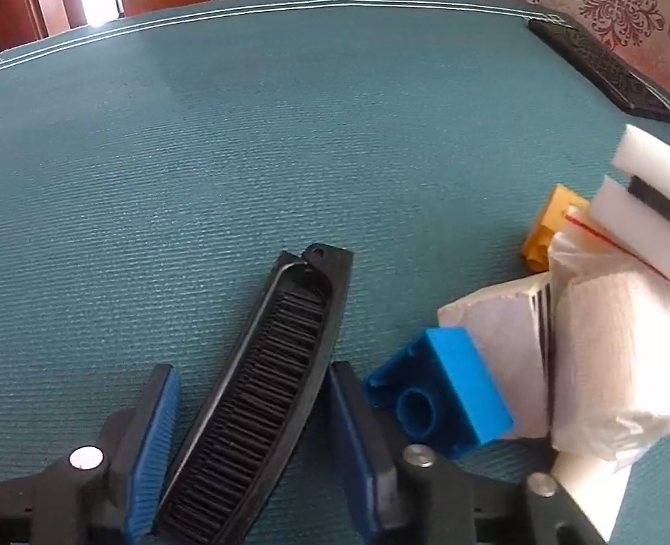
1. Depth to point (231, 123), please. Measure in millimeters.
206 mm.
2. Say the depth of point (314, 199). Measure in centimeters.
Around 17.7 cm.
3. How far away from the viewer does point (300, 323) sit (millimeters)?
I'd estimate 128 mm.
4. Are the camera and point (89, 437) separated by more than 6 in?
no
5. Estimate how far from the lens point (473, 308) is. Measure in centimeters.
Maybe 11.8 cm.
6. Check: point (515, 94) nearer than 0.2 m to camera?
no
